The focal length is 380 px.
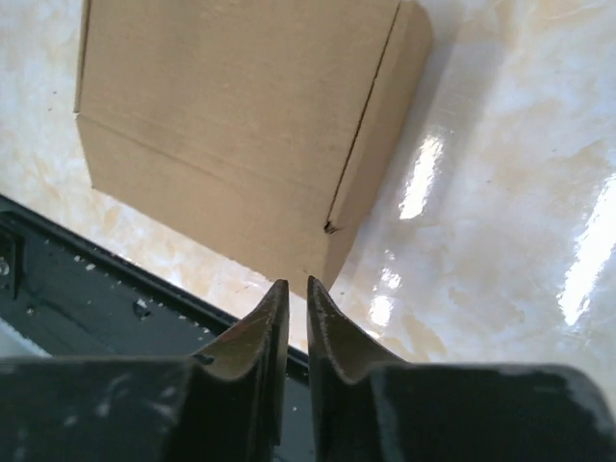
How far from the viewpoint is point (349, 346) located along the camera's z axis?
0.271 ft

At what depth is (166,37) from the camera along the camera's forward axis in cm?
18.6

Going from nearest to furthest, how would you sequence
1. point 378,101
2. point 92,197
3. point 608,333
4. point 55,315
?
point 378,101
point 608,333
point 92,197
point 55,315

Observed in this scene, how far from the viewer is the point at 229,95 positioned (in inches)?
6.87

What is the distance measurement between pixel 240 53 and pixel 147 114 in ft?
0.214

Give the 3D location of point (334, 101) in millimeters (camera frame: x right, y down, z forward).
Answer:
(11, -54, 153)

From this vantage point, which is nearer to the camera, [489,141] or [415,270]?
[489,141]

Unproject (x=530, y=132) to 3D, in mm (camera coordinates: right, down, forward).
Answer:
(100, -46, 168)

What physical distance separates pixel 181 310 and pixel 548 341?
0.236 meters

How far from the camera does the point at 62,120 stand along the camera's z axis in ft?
1.025

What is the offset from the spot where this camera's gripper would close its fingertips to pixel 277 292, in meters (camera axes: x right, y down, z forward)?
(-0.006, -0.001, -0.024)

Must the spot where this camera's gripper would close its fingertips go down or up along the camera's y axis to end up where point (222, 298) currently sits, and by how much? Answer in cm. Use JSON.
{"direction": "down", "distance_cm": 2.5}

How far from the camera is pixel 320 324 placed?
9.6 centimetres

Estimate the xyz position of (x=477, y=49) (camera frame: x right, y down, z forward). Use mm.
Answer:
(78, -85, 172)

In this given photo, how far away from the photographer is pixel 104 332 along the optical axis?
324 mm

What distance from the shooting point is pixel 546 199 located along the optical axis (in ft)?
0.555

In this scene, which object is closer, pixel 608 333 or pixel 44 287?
pixel 608 333

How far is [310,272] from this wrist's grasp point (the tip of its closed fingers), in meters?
0.031

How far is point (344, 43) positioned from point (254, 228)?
90mm

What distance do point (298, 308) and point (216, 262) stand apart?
0.539 ft

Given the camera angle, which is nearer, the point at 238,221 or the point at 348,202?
the point at 348,202

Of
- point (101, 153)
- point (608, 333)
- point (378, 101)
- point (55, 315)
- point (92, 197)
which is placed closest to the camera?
point (378, 101)

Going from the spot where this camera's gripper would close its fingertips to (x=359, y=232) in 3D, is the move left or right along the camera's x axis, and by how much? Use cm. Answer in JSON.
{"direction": "right", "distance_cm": 3.3}

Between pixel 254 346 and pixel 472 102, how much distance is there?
156 millimetres

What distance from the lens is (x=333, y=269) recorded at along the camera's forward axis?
7.44 inches

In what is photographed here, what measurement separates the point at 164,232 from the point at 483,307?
21.9 centimetres

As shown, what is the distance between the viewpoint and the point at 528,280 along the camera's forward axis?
17.8 centimetres
